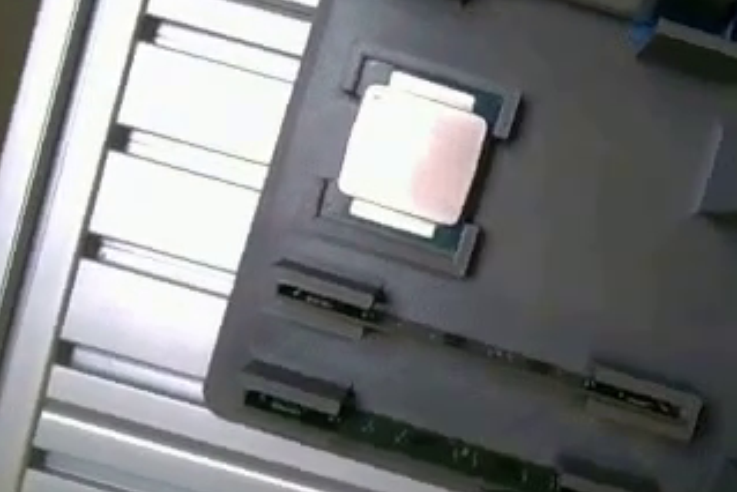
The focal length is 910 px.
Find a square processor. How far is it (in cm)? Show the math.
Location: (414, 148)
Opposite edges: (351, 132), (477, 168)
Size in the image = √((477 − 351)² + (168 − 132)²) = 131 px
Real size ≈ 4.3 cm
Distance from the camera = focal length × real size / size in the image = 910 × 4.3 / 131 = 29.9 cm
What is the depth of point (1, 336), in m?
0.329
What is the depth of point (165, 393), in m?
0.326
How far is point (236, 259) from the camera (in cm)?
32.1
